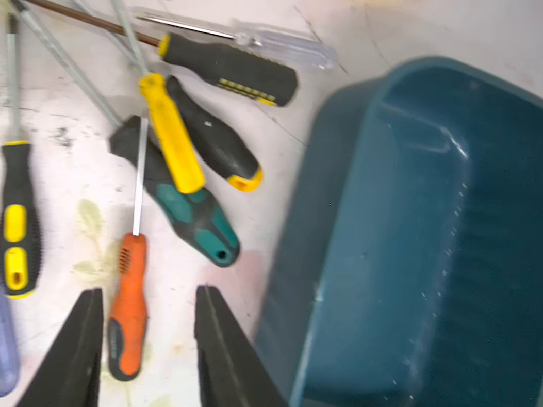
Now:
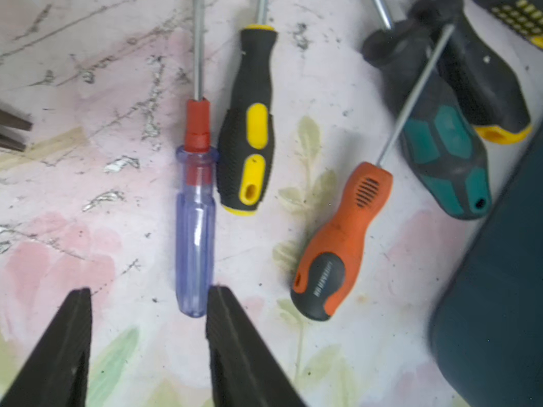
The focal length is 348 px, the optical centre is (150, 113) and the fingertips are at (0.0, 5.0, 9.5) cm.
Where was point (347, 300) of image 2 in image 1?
[159, 353]
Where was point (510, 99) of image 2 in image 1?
[235, 153]
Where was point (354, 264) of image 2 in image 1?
[133, 324]
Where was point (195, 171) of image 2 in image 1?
out of view
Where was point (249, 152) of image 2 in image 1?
[8, 246]
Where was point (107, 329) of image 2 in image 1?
out of view
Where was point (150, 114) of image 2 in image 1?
out of view
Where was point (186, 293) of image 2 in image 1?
out of view
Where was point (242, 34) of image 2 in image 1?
[2, 149]
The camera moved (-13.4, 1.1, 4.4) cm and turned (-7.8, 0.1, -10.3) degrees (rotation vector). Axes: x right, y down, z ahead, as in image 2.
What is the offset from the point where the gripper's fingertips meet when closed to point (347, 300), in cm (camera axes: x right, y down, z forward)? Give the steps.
Same point in image 1: (159, 353)
Lens distortion: small
Without the rotation = (159, 353) rotated by (7.8, -0.1, 10.3) degrees = (122, 287)
Parallax in x = 122 - 347 = -225 px
Pixels from centre = 122 - 150 = -28 px
Depth = (focal length * move right - pixels from centre * move ahead) / parallax = (348 * (-13.4) - (-28) * 4.4) / (-225) = (-4663.2 - (-123.2)) / (-225) = -4540 / (-225) = 20.2 cm
Right of the camera ~ 11.5 cm
Down from the camera ~ 10.2 cm
Offset = (right, down, depth) - fingertips = (11.5, 10.2, 20.2) - (0.0, 5.0, 9.5) = (11.5, 5.2, 10.7) cm
Would closing now pinch that exact spot? no
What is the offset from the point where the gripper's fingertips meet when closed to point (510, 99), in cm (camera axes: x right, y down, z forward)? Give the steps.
Same point in image 1: (235, 153)
Lens distortion: small
Without the rotation = (235, 153) rotated by (7.8, -0.1, 10.3) degrees = (229, 120)
Parallax in x = 229 - 510 = -281 px
Pixels from centre = 229 - 150 = 79 px
Depth = (focal length * move right - pixels from centre * move ahead) / parallax = (348 * (-13.4) - 79 * 4.4) / (-281) = (-4663.2 - 347.6) / (-281) = -5010.8 / (-281) = 17.8 cm
Right of the camera = (x - centre x) * depth / focal length = (510 - 150) * 17.8 / 348 = 18.4 cm
Down from the camera = (y - centre y) * depth / focal length = (99 - 113) * 17.8 / 348 = -0.7 cm
Offset = (right, down, depth) - fingertips = (18.4, -0.7, 17.8) - (0.0, 5.0, 9.5) = (18.4, -5.7, 8.3) cm
Would closing now pinch that exact spot? no
